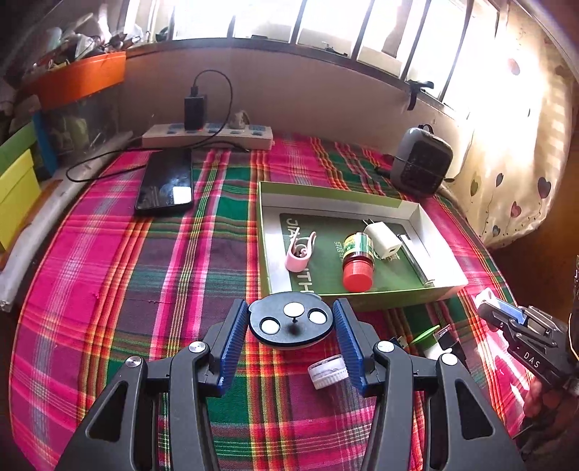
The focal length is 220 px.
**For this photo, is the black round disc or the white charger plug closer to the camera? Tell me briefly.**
Closer: the black round disc

